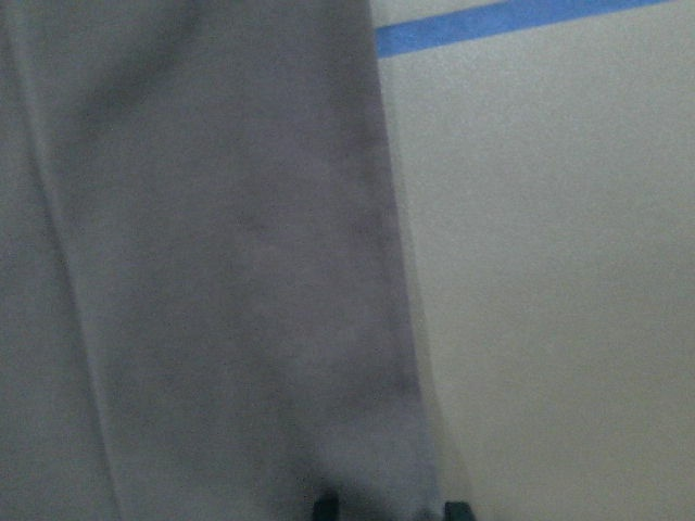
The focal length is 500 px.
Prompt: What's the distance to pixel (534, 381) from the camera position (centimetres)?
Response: 15.7

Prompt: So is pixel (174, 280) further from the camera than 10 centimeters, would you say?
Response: Yes.

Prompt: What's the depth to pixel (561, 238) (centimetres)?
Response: 15.6

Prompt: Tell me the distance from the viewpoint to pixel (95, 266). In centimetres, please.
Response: 17.1

